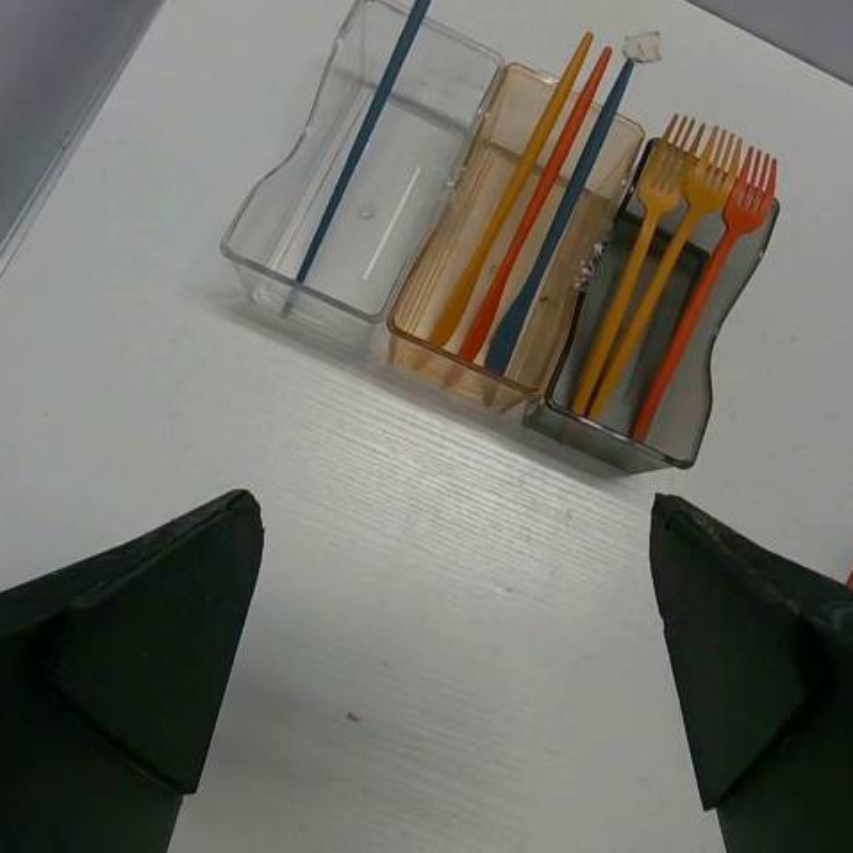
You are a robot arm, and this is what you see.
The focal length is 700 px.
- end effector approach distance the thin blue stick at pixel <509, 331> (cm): 19.9
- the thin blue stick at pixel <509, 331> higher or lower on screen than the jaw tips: higher
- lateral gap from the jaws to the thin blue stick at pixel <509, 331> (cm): right: 2.1
